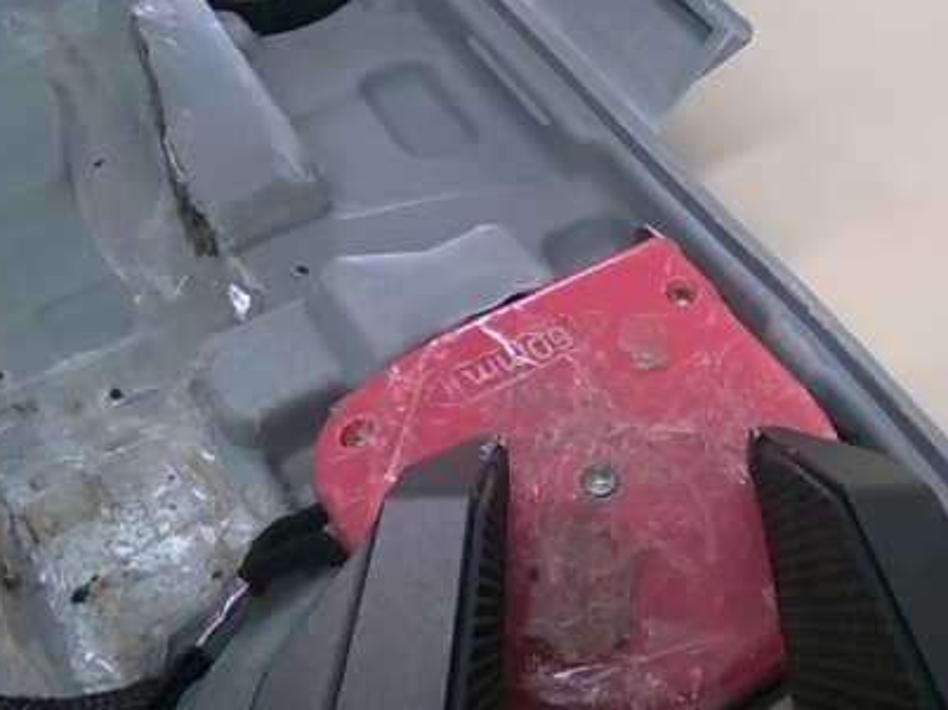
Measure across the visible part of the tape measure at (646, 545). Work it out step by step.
Physical size ≈ 5.5 cm
Edge pixels: (453, 331), (768, 679)
Size in pixels = √((768 - 453)² + (679 - 331)²) = 469 px
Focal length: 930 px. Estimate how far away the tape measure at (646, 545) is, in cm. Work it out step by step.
Depth = focal length × physical size / size in pixels = 930 × 5.5 / 469 = 10.9 cm
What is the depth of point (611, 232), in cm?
13.8
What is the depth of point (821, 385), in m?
0.114
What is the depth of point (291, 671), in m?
0.064
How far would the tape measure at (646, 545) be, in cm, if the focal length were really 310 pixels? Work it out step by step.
Depth = focal length × physical size / size in pixels = 310 × 5.5 / 469 = 3.6 cm
